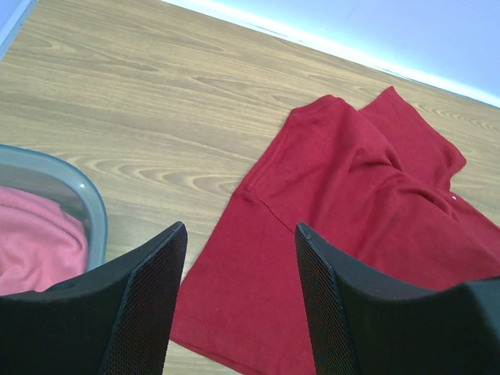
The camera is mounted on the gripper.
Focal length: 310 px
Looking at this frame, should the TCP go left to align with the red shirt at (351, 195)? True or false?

false

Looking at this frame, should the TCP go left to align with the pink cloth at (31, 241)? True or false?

true

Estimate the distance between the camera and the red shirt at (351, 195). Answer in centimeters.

approximately 42.7 cm

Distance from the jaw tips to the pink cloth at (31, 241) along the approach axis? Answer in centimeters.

approximately 5.1 cm

